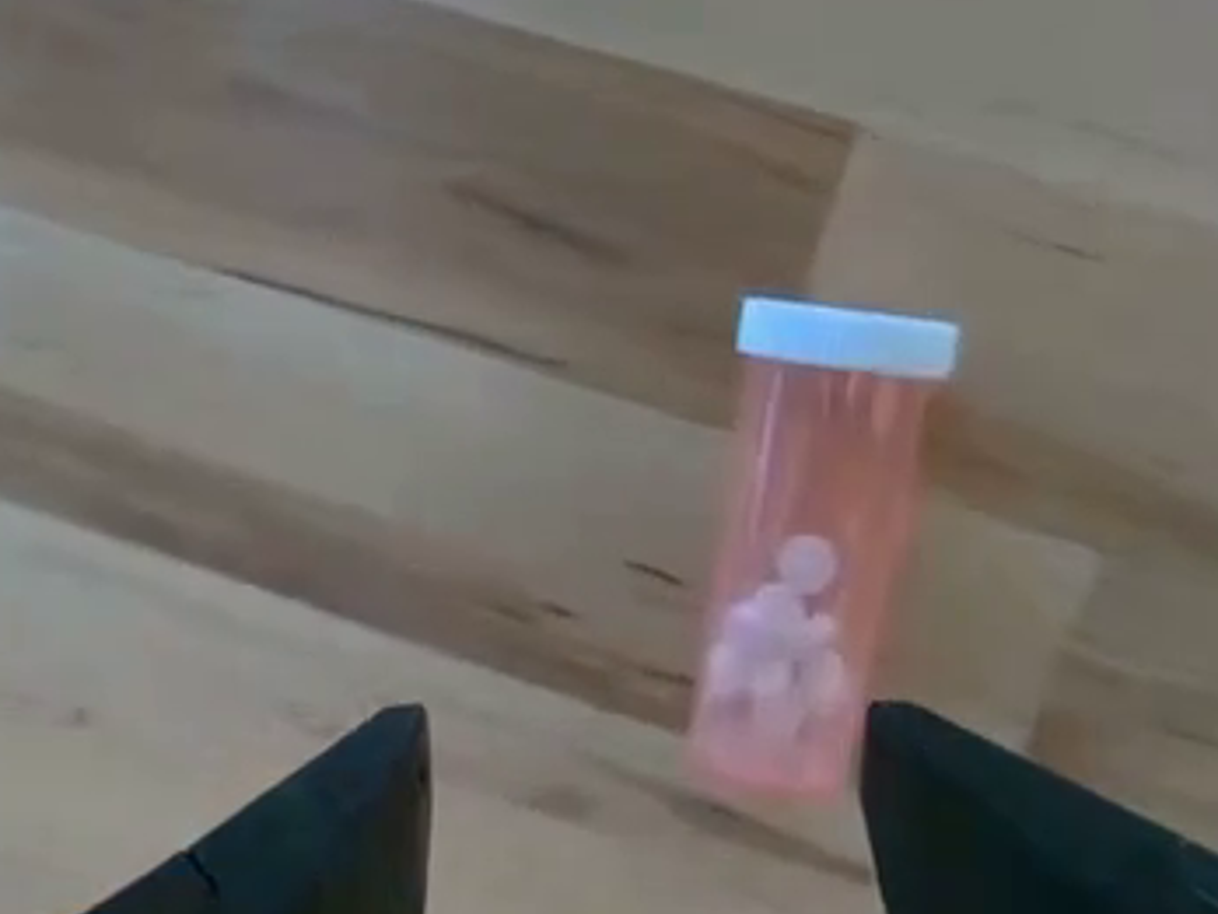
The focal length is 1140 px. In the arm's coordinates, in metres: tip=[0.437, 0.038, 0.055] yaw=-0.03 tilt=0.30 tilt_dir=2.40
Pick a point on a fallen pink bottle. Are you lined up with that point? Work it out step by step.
Fallen pink bottle: at (806, 555)
Going straight down, the gripper lands at: (724, 617)
Offset right in the picture ≈ 0.012 m
Offset up in the picture ≈ 0.009 m
Picture right, in the arm's axes = (cos(yaw), sin(yaw)) = (cos(-0.03), sin(-0.03)) = (1.000, -0.030)
Picture up, in the arm's axes = (-sin(yaw), cos(yaw)) = (0.030, 1.000)
Move = offset right × picture right + offset up × picture up = 0.012 × (1.000, -0.030) + 0.009 × (0.030, 1.000) = (0.012, 0.009) m
New position = tip + move = (0.437, 0.038) + (0.012, 0.009) = (0.449, 0.047) m
Length of the move = √(0.012² + 0.009²) = 0.015 m
Lined up (within 0.02 m)? 0.015 < 0.02, so yes
